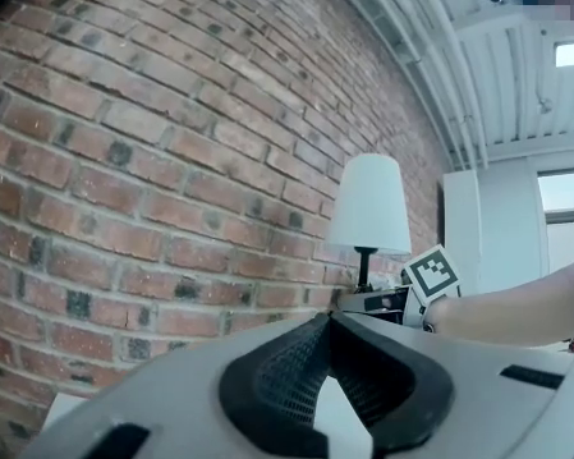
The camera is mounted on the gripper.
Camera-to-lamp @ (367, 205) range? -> approximately 28.8 centimeters
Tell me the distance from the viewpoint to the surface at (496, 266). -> approximately 133.2 centimeters
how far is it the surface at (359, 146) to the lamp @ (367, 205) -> approximately 42.8 centimeters
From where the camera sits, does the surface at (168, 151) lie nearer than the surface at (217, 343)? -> no
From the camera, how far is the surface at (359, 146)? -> approximately 60.8 centimeters
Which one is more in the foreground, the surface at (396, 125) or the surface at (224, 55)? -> the surface at (224, 55)
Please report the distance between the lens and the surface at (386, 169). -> approximately 29.5 centimeters
